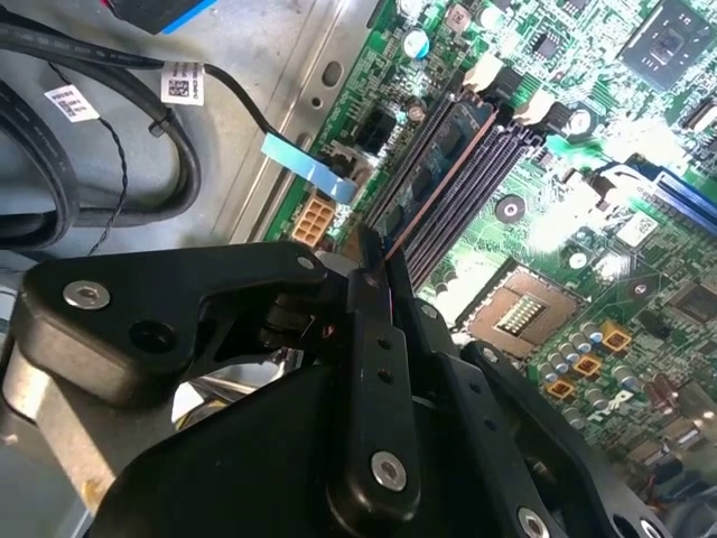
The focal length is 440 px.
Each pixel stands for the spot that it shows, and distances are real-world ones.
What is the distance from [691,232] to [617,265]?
0.100 ft

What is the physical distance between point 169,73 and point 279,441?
12.8 cm

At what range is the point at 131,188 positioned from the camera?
189 mm

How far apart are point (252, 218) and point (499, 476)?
0.488 ft

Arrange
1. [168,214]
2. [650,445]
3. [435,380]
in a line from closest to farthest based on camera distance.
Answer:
[435,380] → [168,214] → [650,445]

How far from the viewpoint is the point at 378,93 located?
0.154 m

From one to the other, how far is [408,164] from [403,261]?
0.128 feet

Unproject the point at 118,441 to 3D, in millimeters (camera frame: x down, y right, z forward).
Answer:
(25, -34, 63)

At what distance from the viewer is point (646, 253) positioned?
18.6 centimetres

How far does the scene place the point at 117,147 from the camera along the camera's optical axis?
0.179 m

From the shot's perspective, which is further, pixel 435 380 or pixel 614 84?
pixel 614 84

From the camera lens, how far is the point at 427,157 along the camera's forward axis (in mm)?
159

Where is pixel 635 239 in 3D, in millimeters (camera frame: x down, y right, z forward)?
(-12, 116, 182)

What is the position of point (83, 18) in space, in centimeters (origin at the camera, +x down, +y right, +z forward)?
(-8.6, -9.5, 15.2)

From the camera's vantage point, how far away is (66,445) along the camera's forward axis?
6.4 centimetres

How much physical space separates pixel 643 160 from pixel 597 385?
11.8cm

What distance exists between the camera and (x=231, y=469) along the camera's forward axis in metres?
0.061

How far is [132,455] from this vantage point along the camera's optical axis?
2.44 inches

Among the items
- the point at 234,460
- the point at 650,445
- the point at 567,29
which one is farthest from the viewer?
the point at 650,445

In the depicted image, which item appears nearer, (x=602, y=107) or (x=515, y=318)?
(x=602, y=107)

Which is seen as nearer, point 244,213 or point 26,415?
point 26,415

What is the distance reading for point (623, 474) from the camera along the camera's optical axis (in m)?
0.250

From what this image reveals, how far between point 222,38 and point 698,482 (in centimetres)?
27.6
